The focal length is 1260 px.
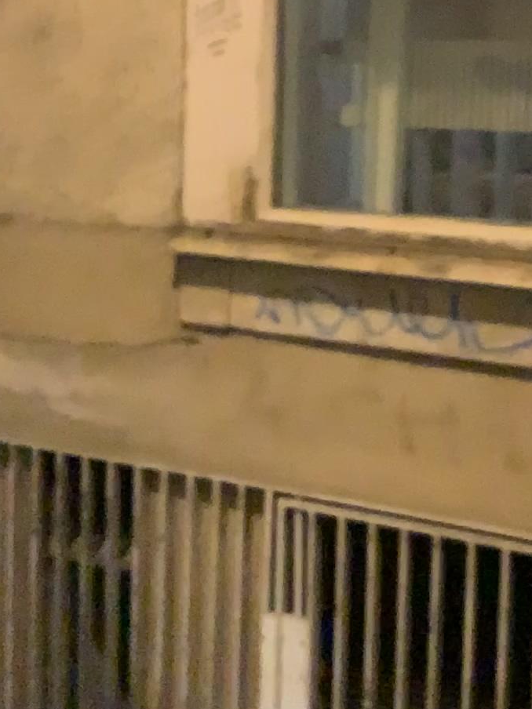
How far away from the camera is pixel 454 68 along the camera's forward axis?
1.89 metres

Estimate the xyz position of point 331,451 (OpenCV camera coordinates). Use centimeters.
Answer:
(10, 14, 187)

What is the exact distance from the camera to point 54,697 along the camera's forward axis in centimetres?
225

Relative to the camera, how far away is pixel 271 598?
1.96 m

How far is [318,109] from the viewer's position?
2.20 metres

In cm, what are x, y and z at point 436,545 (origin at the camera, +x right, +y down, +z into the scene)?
(28, 31, 206)

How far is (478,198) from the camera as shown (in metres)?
1.87

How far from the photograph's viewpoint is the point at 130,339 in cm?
204

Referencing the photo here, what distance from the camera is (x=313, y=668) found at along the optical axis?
194 cm

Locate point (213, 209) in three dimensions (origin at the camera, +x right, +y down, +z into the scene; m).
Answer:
(-0.08, -0.22, 1.90)

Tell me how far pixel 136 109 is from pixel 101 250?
237mm

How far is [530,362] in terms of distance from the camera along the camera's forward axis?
168cm

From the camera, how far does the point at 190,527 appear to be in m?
2.05
